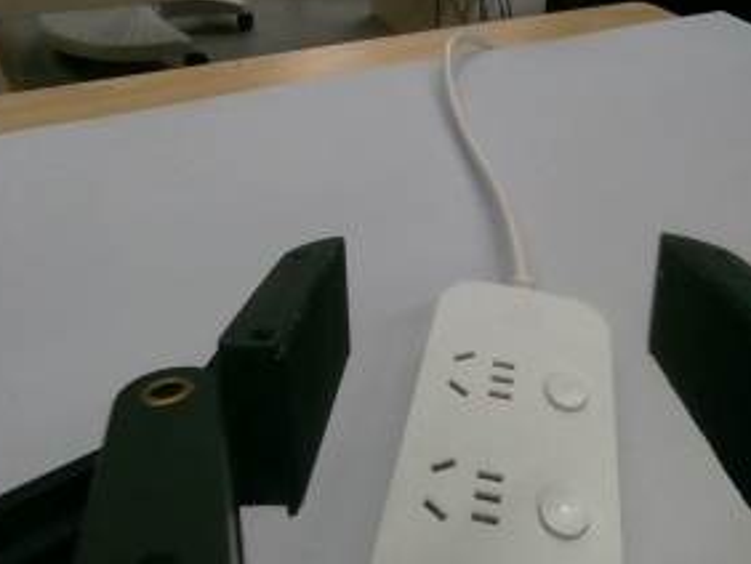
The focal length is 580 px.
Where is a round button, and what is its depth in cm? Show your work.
Location: (563, 509)
Endpoints: (547, 528), (579, 496)
Size in the image = √((579 - 547)² + (528 - 496)²) = 45 px
True size ≈ 1.3 cm
Depth = focal length × true size / size in the image = 580 × 1.3 / 45 = 16.8 cm
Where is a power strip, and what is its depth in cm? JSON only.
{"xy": [504, 493], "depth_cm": 16.9}
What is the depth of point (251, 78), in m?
0.43
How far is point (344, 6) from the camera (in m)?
2.03
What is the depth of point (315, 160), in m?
0.34
